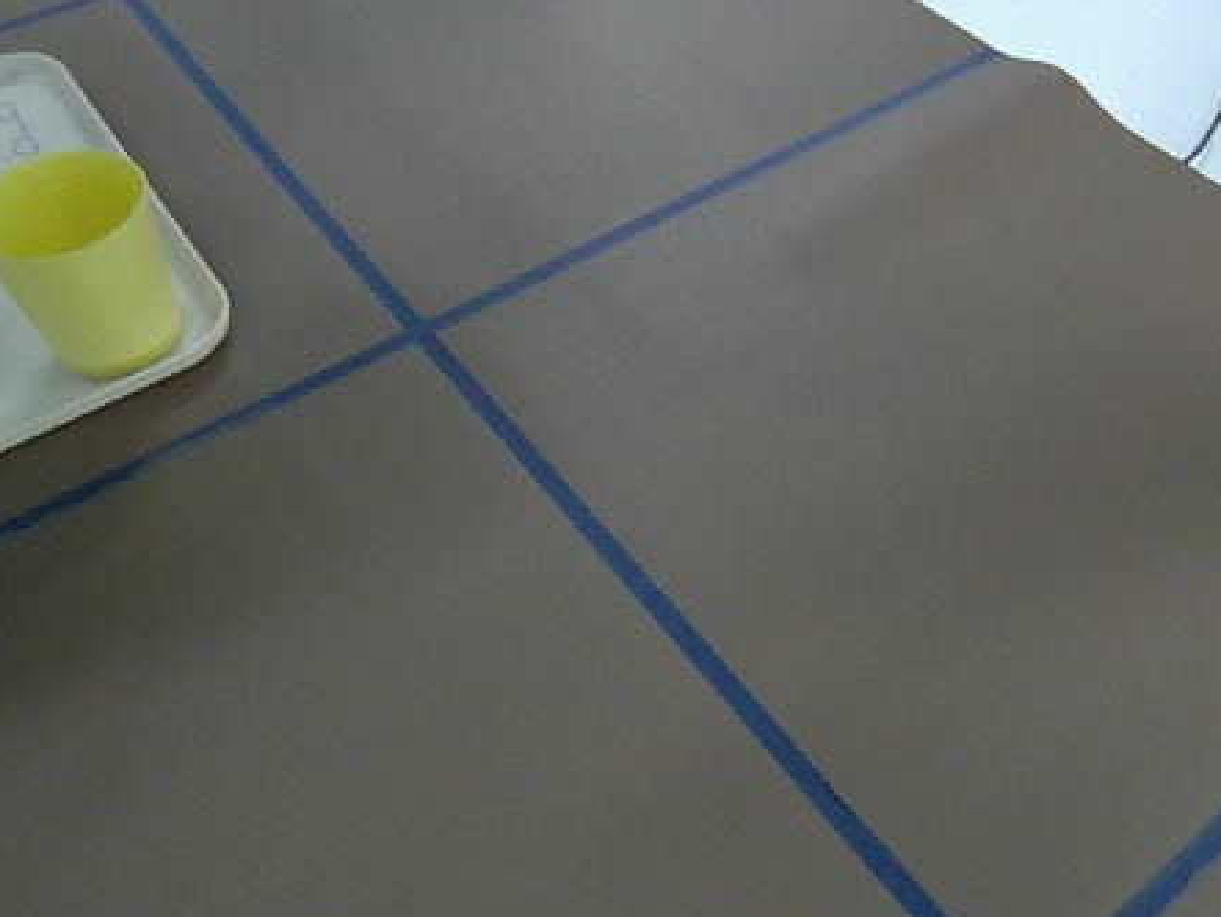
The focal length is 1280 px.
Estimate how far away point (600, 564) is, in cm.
53.2
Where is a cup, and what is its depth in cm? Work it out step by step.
Position in the image: (67, 230)
Edge pixels: (23, 163), (165, 353)
Size in pixels = sqrt((165 - 23)**2 + (353 - 163)**2) = 237 px
Real size ~ 10.2 cm
Depth = focal length * real size / size in pixels = 1280 * 10.2 / 237 = 55.1 cm
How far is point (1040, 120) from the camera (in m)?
0.733
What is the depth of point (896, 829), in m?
0.455
